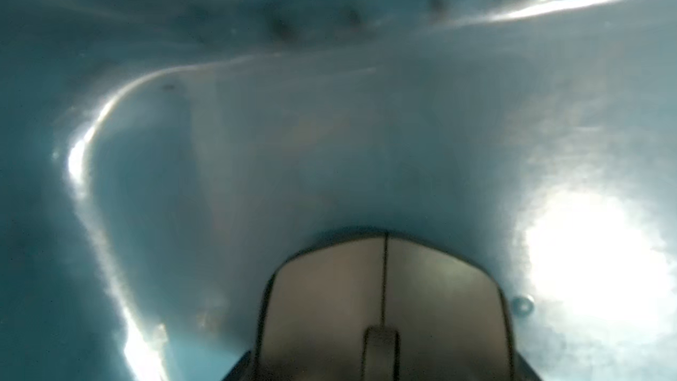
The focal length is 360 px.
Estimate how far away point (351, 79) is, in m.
0.072
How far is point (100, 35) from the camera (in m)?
0.074
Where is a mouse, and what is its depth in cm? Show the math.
Location: (385, 359)
Endpoints: (253, 364), (514, 364)
Span in pixels = 514 − 253 = 261 px
True span ≈ 5.3 cm
Depth = focal length × true span / span in pixels = 360 × 5.3 / 261 = 7.3 cm
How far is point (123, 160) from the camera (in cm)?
8.3
